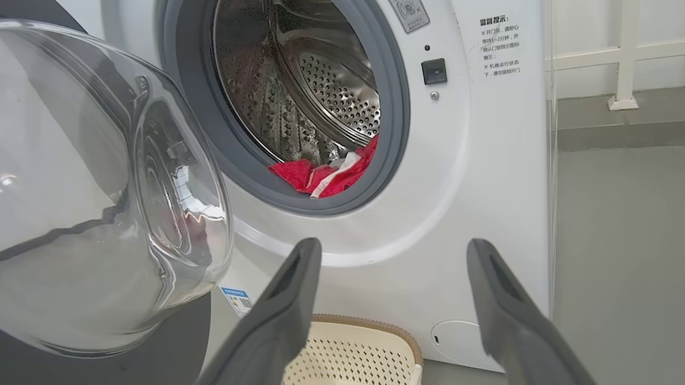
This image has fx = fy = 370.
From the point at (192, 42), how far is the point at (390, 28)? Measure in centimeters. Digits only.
26.9

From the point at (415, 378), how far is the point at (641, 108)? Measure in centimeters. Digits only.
89.9

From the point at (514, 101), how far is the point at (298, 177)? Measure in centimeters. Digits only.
32.0

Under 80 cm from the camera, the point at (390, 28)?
yes

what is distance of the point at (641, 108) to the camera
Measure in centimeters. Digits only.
83.1

